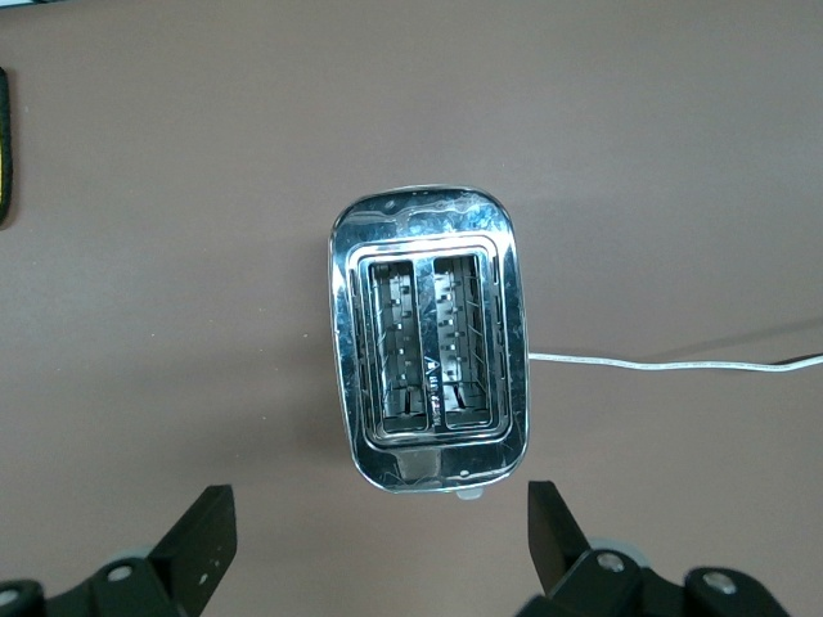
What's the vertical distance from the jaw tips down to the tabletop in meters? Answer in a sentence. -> The drop is 0.412 m.
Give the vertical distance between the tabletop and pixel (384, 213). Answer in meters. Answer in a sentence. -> It's 0.181 m up.
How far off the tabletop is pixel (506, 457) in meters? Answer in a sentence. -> It's 0.180 m up.
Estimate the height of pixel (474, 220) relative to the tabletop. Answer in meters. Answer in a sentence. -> Its height is 0.181 m.
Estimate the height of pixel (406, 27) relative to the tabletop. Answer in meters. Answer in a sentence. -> It's 0.000 m up.
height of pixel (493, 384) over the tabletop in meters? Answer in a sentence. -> It's 0.165 m up.
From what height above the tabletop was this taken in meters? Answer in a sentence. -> The camera is at 0.572 m.
